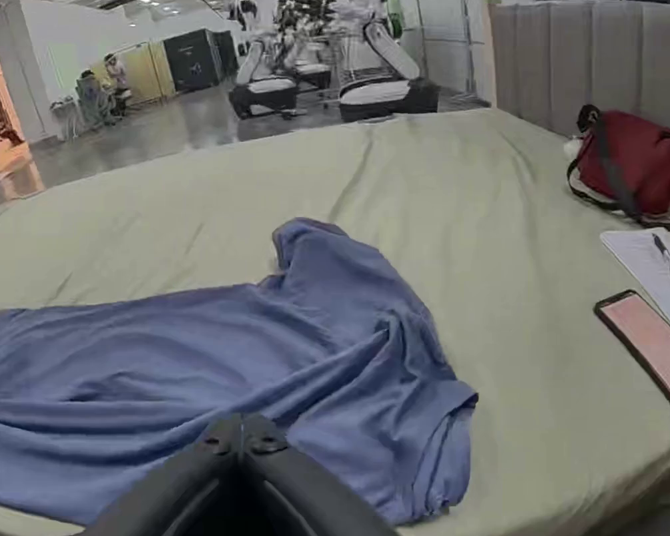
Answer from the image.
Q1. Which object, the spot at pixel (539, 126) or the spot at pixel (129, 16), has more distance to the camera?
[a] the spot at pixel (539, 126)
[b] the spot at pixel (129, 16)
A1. [b]

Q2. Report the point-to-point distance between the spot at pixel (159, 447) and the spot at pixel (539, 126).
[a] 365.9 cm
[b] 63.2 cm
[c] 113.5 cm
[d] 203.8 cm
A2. [c]

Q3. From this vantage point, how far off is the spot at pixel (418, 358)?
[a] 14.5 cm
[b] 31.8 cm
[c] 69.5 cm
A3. [b]

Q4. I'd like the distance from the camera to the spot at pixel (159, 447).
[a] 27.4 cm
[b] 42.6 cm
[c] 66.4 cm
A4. [a]

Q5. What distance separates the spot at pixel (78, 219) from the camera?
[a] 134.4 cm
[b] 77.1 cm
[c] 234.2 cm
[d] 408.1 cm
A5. [b]

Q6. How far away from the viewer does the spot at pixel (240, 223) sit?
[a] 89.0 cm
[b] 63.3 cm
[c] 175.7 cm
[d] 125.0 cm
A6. [b]

